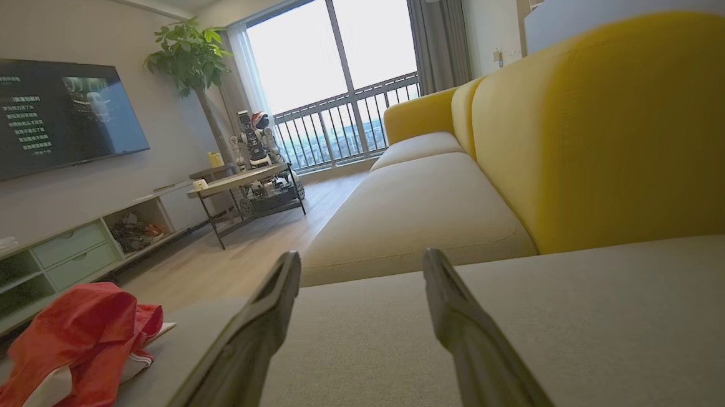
in the picture how much farther away the spot at 52,163 is than the spot at 655,68
1.40 m
Given 0.91 m, is the spot at 55,11 nearer the camera than that? Reply YES or NO.
NO
In this image, which is closer: the spot at 503,11 or the spot at 452,111?
the spot at 503,11
What's the z-distance of the spot at 108,193 from the camera?
2.18 m
distance from camera to the spot at 51,73?
1.89 m
